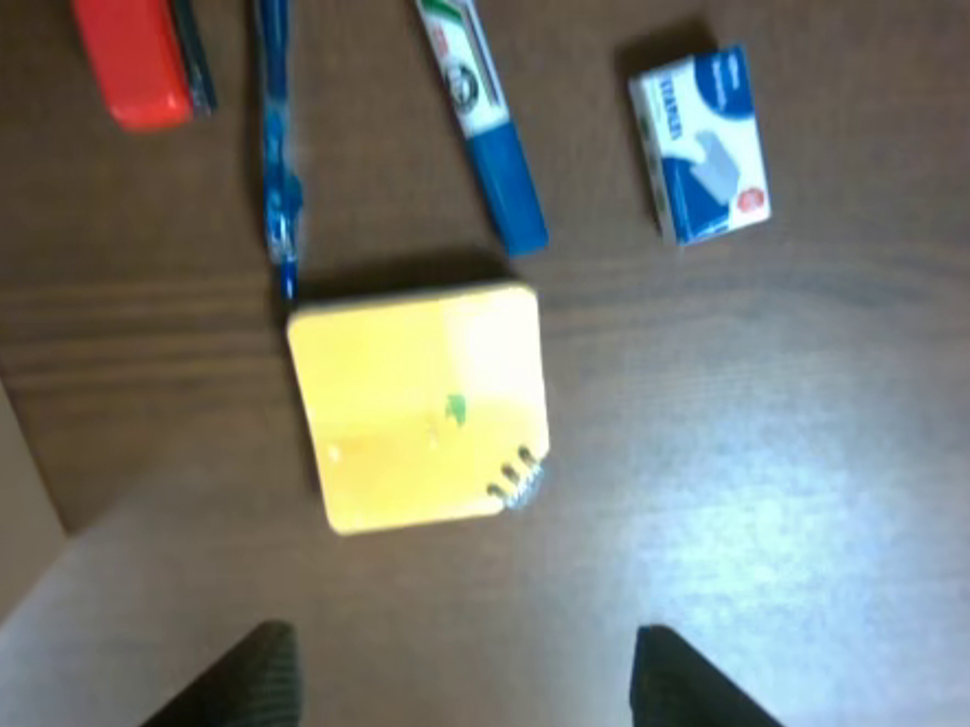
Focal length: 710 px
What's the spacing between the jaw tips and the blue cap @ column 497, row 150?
Around 0.159 m to the blue cap @ column 497, row 150.

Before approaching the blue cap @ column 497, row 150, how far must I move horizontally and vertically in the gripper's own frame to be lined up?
It's 0.008 m right and 0.049 m up in the gripper's frame.

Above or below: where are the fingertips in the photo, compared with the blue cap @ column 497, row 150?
In the photo, the fingertips are below the blue cap @ column 497, row 150.

